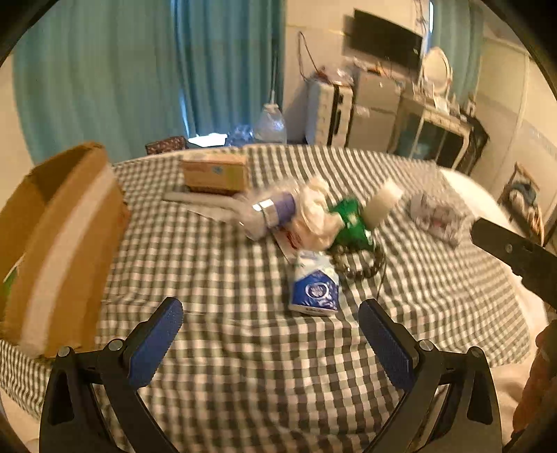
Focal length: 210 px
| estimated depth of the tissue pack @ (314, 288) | 0.210 metres. |
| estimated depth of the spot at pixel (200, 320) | 0.194 metres. |
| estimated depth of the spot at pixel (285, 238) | 0.267 metres. |
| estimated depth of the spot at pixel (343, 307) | 0.209 metres. |
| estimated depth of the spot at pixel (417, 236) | 0.270 metres. |
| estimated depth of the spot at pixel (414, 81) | 1.193 metres. |
